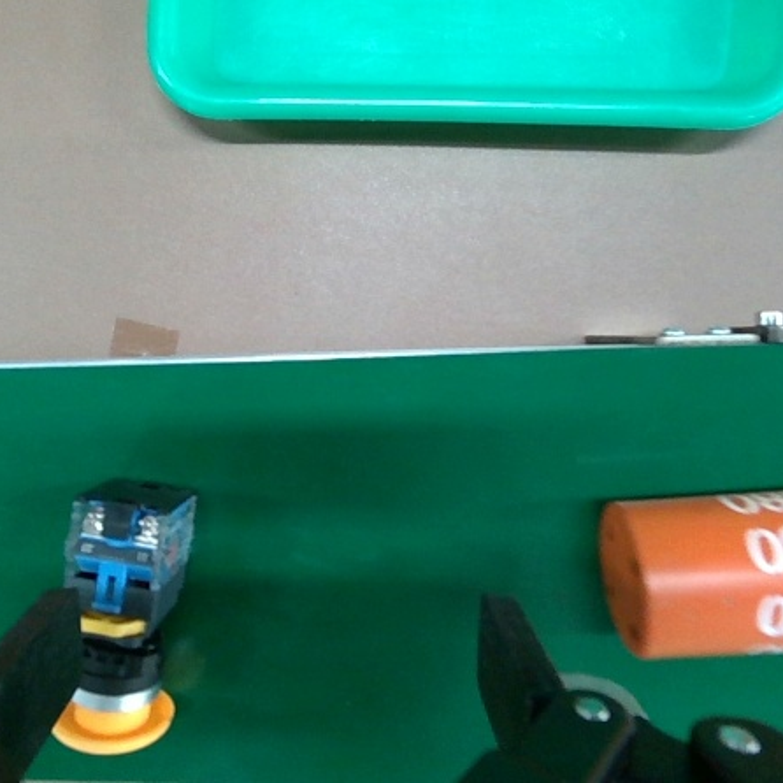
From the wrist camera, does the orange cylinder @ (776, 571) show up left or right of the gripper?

I'm going with right.

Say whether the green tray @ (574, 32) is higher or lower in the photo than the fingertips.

The green tray @ (574, 32) is higher in the photo.

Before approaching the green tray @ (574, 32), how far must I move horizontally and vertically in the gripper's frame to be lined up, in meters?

Move the gripper 0.112 m to the right and 0.182 m up.

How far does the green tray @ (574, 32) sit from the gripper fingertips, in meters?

Around 0.252 m to the green tray @ (574, 32).

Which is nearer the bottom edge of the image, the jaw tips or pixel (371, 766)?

Pixel (371, 766) is nearer the bottom of the image than the jaw tips.

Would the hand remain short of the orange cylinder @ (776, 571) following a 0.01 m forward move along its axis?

yes

